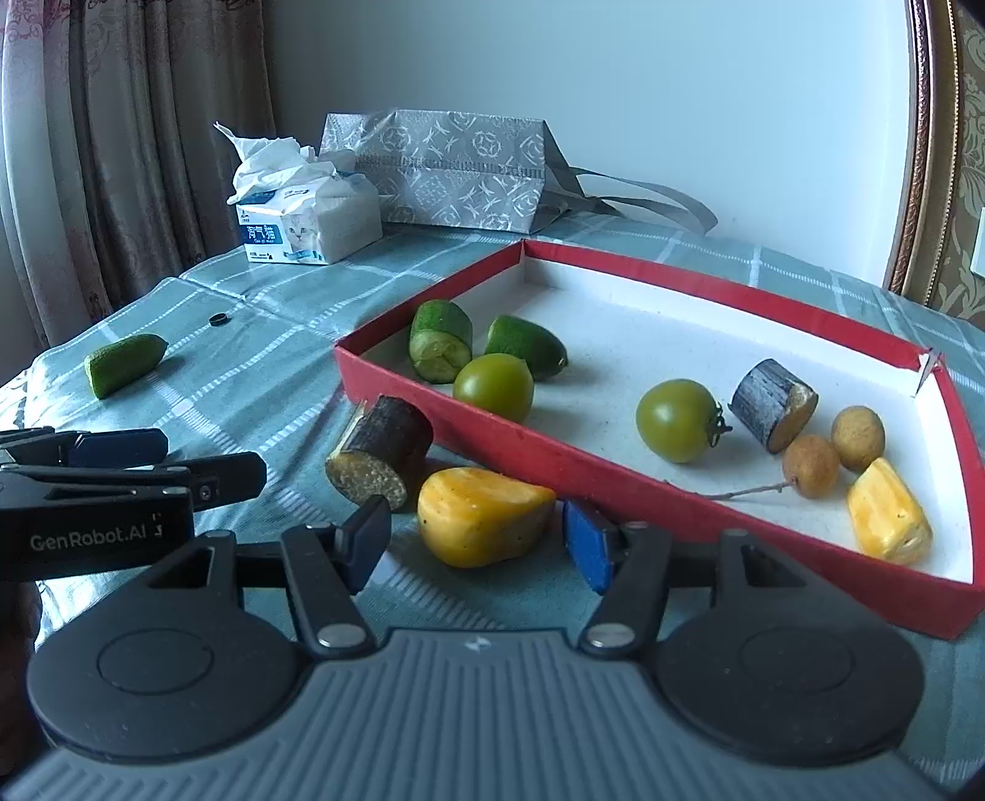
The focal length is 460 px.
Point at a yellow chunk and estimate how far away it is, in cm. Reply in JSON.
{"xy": [477, 518], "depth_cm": 14.1}
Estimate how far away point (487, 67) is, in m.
0.63
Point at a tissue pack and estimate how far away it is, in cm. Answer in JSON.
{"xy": [319, 220], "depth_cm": 38.5}
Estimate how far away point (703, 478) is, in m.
0.18
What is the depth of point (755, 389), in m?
0.18
